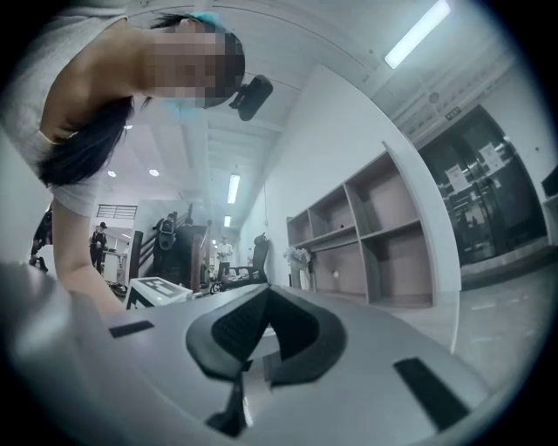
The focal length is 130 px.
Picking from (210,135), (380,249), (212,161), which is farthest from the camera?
(212,161)

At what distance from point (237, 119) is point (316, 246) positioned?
2.032 m

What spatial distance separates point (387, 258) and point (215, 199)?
3.765m

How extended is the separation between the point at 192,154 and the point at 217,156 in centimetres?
46.8

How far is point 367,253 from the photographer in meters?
0.481

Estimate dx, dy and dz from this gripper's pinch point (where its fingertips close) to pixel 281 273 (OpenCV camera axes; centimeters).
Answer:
(5.2, 56.7, 140.7)

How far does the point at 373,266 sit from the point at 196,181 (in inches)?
129.04

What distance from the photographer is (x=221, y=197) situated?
3.351 metres

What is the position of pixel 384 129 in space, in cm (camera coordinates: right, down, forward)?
(54.8, -47.9, 48.1)

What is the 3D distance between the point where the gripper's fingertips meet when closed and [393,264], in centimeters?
61.0

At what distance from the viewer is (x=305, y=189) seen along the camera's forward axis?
3.821 feet

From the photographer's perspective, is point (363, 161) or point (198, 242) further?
point (198, 242)

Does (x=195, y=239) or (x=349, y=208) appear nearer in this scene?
(x=349, y=208)

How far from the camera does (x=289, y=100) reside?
4.656ft

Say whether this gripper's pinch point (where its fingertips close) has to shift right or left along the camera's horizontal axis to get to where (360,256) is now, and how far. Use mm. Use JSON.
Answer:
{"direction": "right", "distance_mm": 431}

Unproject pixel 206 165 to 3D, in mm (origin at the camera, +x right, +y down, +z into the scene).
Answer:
(-1371, -1105, 2243)

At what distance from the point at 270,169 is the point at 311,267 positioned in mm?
1753

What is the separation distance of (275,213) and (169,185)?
2.935 metres

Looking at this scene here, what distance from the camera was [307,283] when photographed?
87.6 centimetres

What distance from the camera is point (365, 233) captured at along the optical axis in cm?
51.6

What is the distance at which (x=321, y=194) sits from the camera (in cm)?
96.3

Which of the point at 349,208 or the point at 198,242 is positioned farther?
the point at 198,242

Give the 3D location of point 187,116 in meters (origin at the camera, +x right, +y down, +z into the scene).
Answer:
(-1.275, -1.499, 1.335)

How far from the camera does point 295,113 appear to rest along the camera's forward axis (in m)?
1.420

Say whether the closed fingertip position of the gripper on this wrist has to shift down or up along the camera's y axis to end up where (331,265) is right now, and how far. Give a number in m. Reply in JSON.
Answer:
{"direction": "down", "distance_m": 0.219}

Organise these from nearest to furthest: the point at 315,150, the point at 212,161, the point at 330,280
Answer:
the point at 330,280, the point at 315,150, the point at 212,161

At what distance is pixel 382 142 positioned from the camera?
0.390 metres
